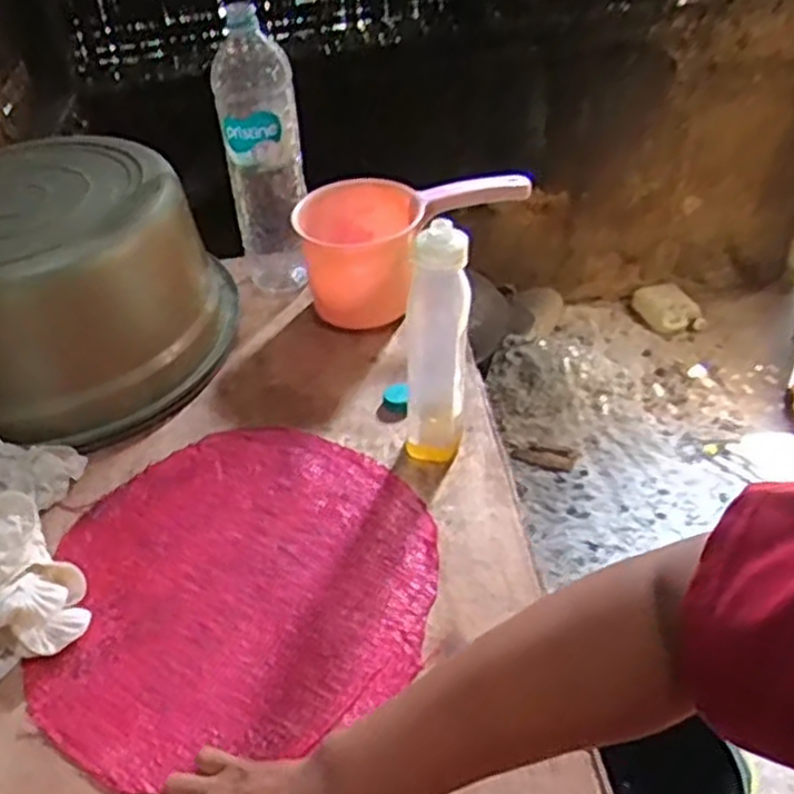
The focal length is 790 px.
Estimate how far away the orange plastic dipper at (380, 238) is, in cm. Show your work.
Endpoints: (296, 205), (528, 198)
True size ≈ 26.5 cm
Size in the image = sqrt((528 - 296)^2 + (205 - 198)^2) = 232 px
Distance = focal length * true size / size in the image = 790 * 26.5 / 232 = 90.2 cm
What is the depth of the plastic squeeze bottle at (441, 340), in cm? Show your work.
Endpoints: (444, 218), (427, 463)
True size ≈ 20.6 cm
Size in the image = sqrt((444 - 427)^2 + (463 - 218)^2) = 246 px
Distance = focal length * true size / size in the image = 790 * 20.6 / 246 = 66.2 cm
